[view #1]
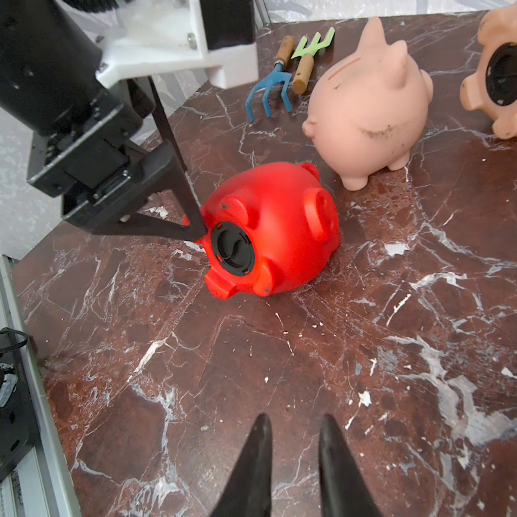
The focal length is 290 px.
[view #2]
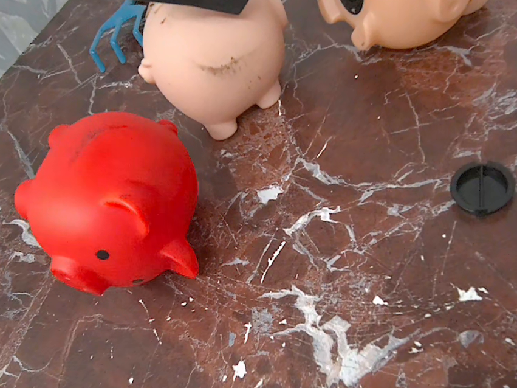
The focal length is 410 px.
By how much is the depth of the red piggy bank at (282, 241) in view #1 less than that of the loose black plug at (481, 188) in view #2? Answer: 41 millimetres
